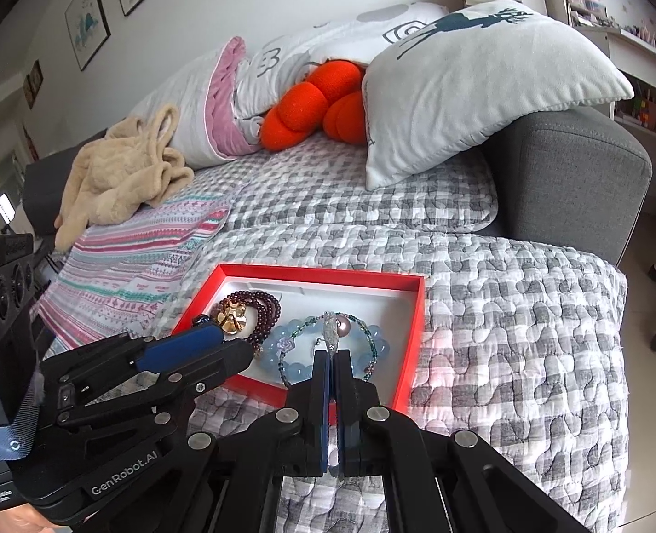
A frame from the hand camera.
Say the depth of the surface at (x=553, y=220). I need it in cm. 24.2 cm.
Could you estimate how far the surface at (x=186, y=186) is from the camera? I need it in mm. 794 mm.
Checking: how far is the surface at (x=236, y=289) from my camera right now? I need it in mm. 243 mm.
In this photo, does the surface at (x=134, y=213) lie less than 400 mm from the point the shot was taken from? No.
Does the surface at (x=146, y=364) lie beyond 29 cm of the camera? No.
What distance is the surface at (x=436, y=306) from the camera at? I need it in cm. 22.1 cm.
